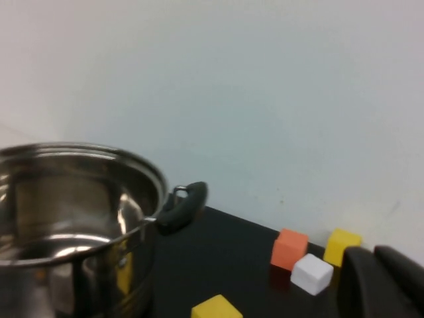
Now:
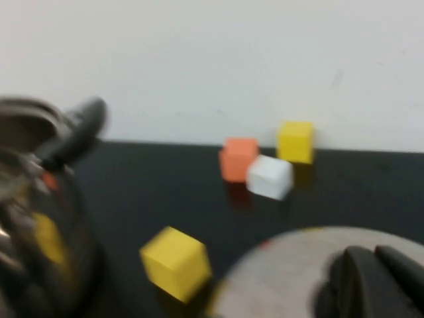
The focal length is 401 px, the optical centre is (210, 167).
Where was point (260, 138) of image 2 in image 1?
[310, 234]
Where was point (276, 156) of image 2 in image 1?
[323, 257]
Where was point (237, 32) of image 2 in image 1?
[316, 144]
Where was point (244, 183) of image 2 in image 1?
[289, 273]
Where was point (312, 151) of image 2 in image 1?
hidden
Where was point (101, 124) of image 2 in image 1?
[201, 204]
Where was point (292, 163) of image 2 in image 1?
[335, 267]
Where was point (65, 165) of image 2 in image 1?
[172, 233]
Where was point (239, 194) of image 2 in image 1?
[281, 281]
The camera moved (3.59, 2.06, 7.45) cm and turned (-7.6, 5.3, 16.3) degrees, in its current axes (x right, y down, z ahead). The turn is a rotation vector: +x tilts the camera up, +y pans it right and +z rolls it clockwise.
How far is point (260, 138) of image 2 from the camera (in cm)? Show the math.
In image 1: (310, 234)
Lens distortion: small
With the camera's turn undone = (310, 234) rotated by (7.6, -5.3, -16.3) degrees = (278, 155)
Disparity in x = 278 - 260 = 18 px
Pixels from centre = 278 - 210 = 68 px
Depth = (focal length * move right - pixels from centre * move ahead) / disparity = (401 * 3.59 - 68 * 7.45) / 18 = (1439.59 - 506.6) / 18 = 932.99 / 18 = 51.8 cm
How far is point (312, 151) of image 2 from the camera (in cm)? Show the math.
In image 1: hidden, so can't triangulate
Depth by eye ~ 47.3 cm
